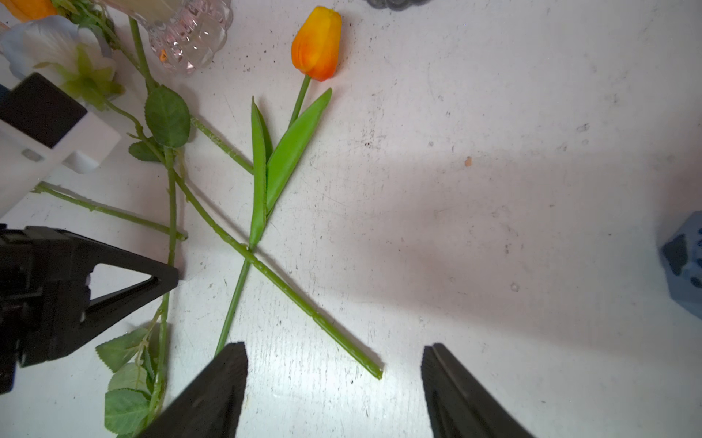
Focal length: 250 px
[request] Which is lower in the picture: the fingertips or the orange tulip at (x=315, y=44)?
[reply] the fingertips
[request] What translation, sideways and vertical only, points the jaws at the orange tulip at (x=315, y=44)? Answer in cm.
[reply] left: 1.8 cm, up: 11.3 cm
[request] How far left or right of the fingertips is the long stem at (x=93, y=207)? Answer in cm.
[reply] left: 26.0 cm
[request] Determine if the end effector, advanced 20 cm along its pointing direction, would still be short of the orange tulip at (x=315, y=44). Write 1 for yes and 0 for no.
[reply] 0
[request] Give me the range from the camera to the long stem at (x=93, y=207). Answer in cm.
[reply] 25.8 cm
